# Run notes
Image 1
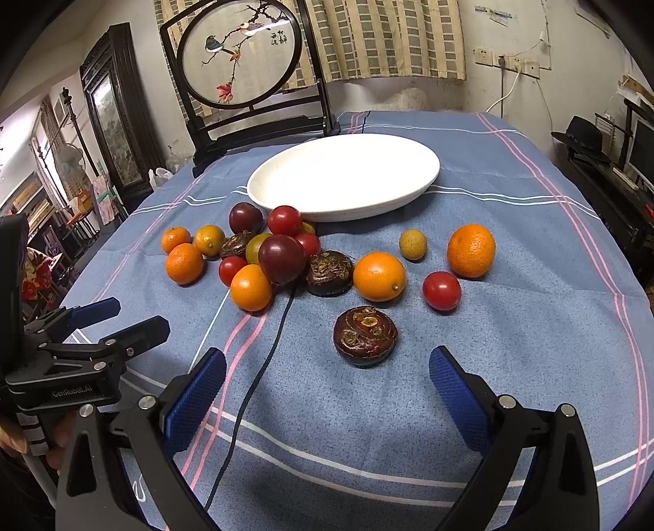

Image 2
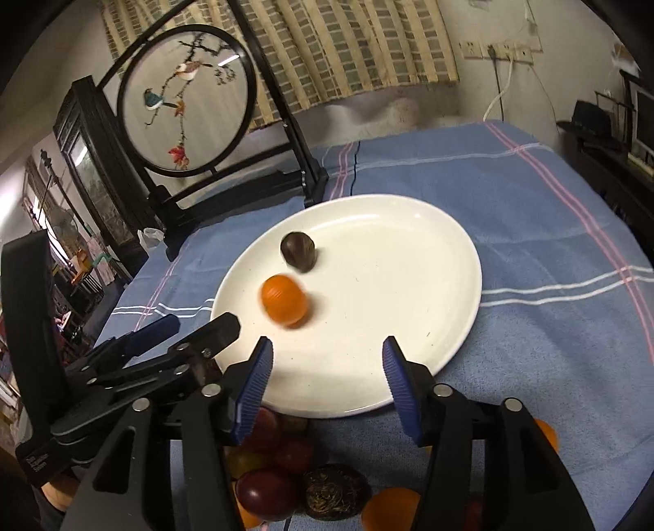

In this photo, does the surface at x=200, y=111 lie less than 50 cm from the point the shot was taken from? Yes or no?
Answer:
yes
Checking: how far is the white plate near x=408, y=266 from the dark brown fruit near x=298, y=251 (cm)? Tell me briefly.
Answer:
It comes to 11.3 cm.
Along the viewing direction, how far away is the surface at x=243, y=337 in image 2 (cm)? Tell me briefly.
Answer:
The surface at x=243, y=337 in image 2 sits about 23.3 cm away.
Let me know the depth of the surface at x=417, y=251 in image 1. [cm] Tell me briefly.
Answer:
About 20.2 cm.
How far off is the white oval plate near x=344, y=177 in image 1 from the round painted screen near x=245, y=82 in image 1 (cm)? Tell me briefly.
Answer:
Roughly 97.4 cm in a straight line.
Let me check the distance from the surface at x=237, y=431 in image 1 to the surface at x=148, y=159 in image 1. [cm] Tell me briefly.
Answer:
173.0 cm
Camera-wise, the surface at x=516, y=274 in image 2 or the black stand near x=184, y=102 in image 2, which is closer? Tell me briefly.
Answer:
The surface at x=516, y=274 in image 2 is closer to the camera.
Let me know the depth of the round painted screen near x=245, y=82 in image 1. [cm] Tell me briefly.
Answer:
Somewhere near 83.2 cm.
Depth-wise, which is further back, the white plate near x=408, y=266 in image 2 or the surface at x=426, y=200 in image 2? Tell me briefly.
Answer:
That would be the surface at x=426, y=200 in image 2.
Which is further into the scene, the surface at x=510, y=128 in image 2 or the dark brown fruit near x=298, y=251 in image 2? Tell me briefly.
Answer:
Probably the surface at x=510, y=128 in image 2.
